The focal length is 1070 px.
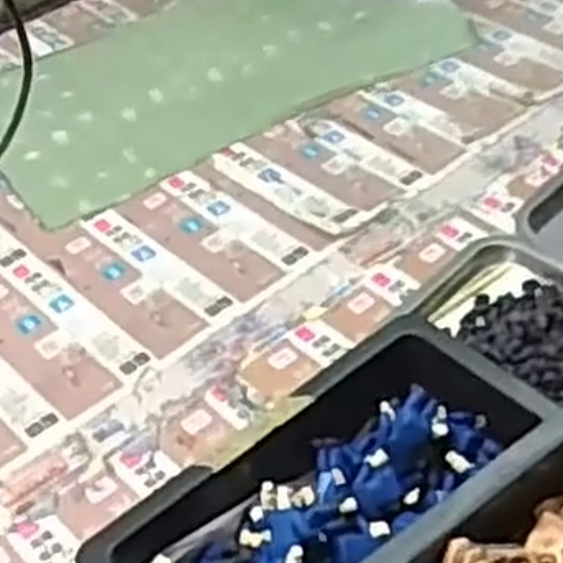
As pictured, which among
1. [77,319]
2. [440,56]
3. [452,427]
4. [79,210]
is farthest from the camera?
[440,56]

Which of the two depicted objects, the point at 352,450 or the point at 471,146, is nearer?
the point at 352,450

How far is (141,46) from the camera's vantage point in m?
1.355

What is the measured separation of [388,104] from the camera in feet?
4.035

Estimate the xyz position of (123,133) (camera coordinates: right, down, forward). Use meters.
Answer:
(-0.180, -0.169, 1.216)

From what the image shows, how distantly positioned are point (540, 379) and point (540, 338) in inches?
1.95

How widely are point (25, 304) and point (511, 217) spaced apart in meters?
0.474

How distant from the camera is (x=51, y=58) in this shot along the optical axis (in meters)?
1.330

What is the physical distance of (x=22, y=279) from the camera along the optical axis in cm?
102.3

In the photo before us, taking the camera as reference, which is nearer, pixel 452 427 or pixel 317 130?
pixel 452 427

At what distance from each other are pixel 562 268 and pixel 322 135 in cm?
32.4

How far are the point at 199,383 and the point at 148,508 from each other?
214mm

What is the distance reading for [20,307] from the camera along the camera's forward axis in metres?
0.998

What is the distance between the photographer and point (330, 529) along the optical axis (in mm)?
745

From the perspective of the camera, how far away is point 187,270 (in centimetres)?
102.6

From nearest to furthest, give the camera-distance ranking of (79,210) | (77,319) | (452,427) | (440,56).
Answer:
(452,427) < (77,319) < (79,210) < (440,56)

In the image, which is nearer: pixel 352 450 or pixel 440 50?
pixel 352 450

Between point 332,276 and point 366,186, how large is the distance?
155 millimetres

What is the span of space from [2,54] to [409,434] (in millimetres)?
837

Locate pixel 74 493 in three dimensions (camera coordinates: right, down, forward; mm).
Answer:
(-161, 165, 839)

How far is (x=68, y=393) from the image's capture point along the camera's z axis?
3.005ft

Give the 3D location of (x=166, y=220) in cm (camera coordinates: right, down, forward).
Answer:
(-11.7, -6.2, 108.6)

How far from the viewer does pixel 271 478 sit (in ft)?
2.516
